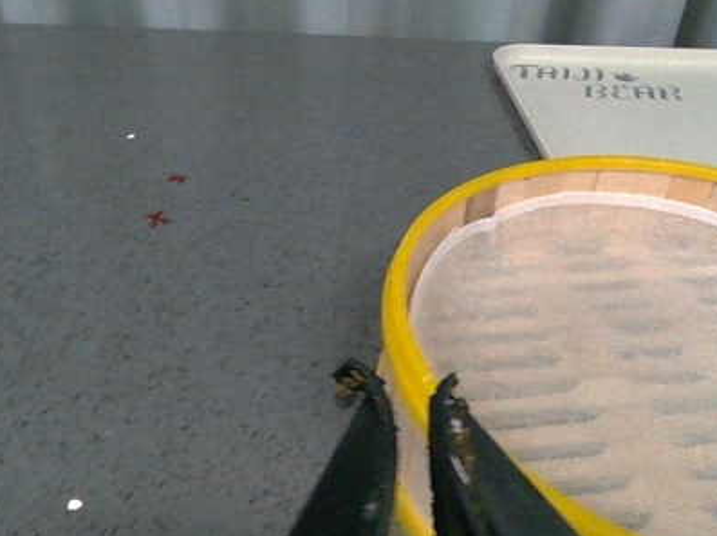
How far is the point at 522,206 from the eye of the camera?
325 millimetres

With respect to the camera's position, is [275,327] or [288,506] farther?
[275,327]

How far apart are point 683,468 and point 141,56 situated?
546 millimetres

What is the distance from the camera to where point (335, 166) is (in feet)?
1.506

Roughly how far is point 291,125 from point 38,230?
0.196 metres

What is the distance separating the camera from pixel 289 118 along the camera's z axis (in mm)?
521

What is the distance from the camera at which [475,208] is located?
0.308 metres

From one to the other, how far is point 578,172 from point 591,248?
0.035m

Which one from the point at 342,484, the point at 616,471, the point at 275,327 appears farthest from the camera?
the point at 275,327

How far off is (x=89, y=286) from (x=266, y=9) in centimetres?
42.0

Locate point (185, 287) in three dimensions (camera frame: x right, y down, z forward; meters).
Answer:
(-0.084, 0.010, 0.345)

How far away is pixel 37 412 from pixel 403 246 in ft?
0.505

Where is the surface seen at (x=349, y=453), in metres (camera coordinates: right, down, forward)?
(-0.001, 0.021, 0.083)

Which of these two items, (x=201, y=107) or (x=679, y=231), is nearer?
(x=679, y=231)

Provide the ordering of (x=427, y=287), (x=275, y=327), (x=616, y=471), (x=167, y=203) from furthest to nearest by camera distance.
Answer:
(x=167, y=203)
(x=275, y=327)
(x=427, y=287)
(x=616, y=471)

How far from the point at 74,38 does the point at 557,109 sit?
1.430 ft

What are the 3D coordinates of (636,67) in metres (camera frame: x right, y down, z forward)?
(0.243, -0.175, 0.634)

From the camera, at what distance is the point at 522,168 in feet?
1.044

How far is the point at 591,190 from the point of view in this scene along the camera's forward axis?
13.12 inches

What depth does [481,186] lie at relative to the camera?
12.04 inches

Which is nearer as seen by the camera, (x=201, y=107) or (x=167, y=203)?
(x=167, y=203)

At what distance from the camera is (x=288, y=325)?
12.77 inches

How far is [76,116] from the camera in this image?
1.662 ft
